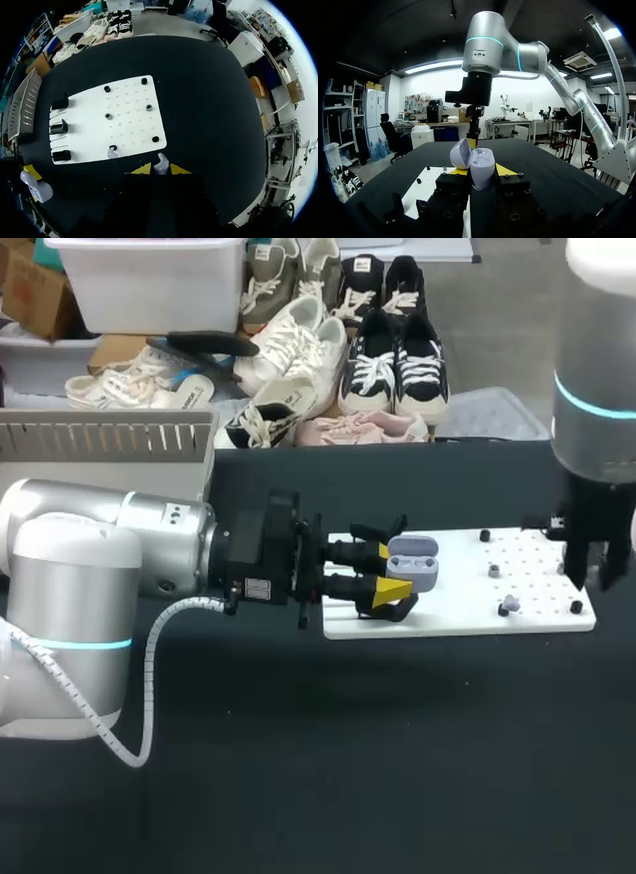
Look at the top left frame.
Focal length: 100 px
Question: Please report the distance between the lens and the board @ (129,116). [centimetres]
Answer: The camera is 19.4 cm from the board @ (129,116).

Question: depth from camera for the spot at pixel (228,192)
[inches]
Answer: Depth: 8.0 in.

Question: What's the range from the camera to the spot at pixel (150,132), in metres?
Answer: Roughly 0.194 m from the viewpoint.

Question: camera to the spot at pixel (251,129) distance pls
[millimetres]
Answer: About 245 mm.

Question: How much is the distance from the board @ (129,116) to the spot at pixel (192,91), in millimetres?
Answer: Straight line: 152 mm.

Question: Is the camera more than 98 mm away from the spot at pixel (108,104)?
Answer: yes

